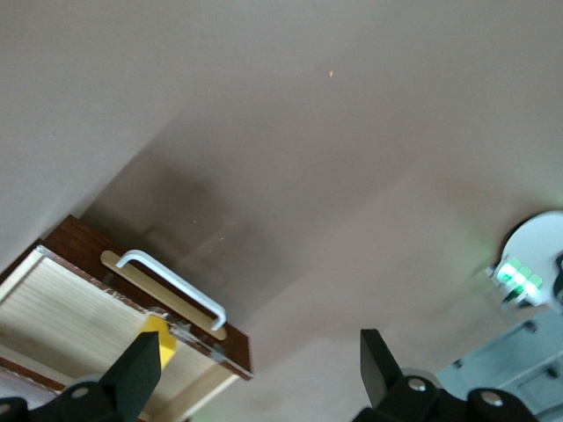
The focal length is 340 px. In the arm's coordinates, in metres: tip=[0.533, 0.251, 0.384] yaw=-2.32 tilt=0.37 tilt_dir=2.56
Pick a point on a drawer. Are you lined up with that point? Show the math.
Drawer: pixel (79, 316)
Spot straight below the gripper: (255, 133)
Offset right in the image ≈ -0.263 m
Offset up in the image ≈ -0.223 m
Image right, in the arm's axes = (cos(yaw), sin(yaw)) = (cos(-2.32), sin(-2.32)) = (-0.681, -0.732)
Image up, in the arm's axes = (-sin(yaw), cos(yaw)) = (0.732, -0.681)
Move = offset right × image right + offset up × image up = -0.263 × (-0.681, -0.732) + (-0.223) × (0.732, -0.681) = (0.016, 0.344) m
New position = tip + move = (0.533, 0.251) + (0.016, 0.344) = (0.549, 0.595) m
Length of the move = √(0.016² + 0.344²) = 0.344 m
Lined up (within 0.02 m)? 0.344 ≥ 0.02, so no
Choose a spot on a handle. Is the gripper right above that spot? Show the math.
Handle: pixel (176, 283)
Spot straight below the gripper: (255, 133)
Offset right in the image ≈ -0.112 m
Offset up in the image ≈ -0.156 m
Image right, in the arm's axes = (cos(yaw), sin(yaw)) = (cos(-2.32), sin(-2.32)) = (-0.681, -0.732)
Image up, in the arm's axes = (-sin(yaw), cos(yaw)) = (0.732, -0.681)
Move = offset right × image right + offset up × image up = -0.112 × (-0.681, -0.732) + (-0.156) × (0.732, -0.681) = (-0.038, 0.188) m
New position = tip + move = (0.533, 0.251) + (-0.038, 0.188) = (0.495, 0.439) m
Length of the move = √((-0.038)² + 0.188²) = 0.192 m
Lined up (within 0.02 m)? 0.192 ≥ 0.02, so no
